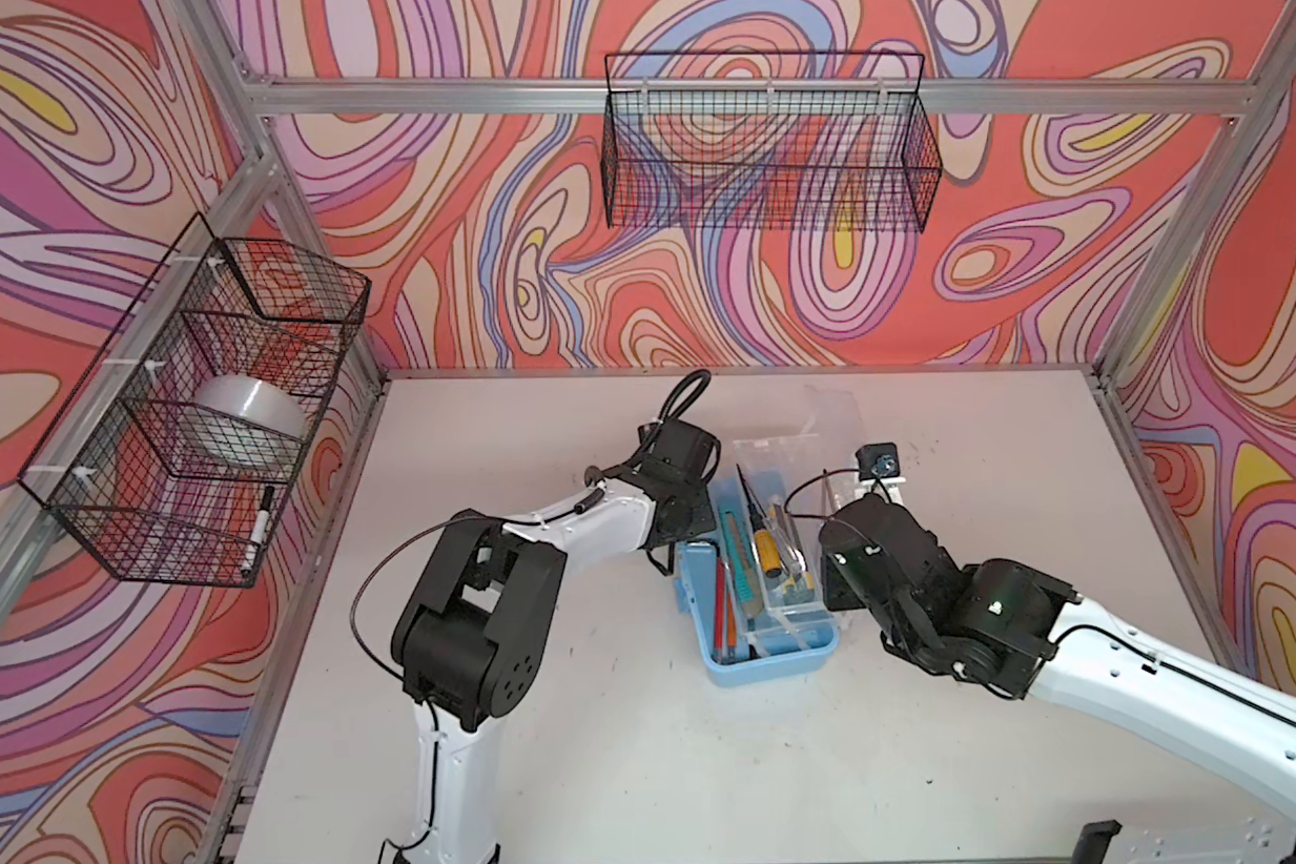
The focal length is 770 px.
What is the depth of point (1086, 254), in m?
1.13
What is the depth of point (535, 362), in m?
1.26
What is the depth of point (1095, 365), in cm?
128.7
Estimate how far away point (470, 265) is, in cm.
112.6
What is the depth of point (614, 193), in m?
0.92
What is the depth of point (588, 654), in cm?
93.0
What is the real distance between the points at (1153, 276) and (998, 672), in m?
0.87
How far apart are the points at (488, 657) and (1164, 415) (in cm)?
104.9
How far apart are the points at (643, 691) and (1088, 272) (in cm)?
88.7
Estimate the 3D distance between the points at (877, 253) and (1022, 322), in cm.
28.3
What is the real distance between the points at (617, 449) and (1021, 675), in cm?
48.2
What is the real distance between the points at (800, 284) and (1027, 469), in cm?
43.1
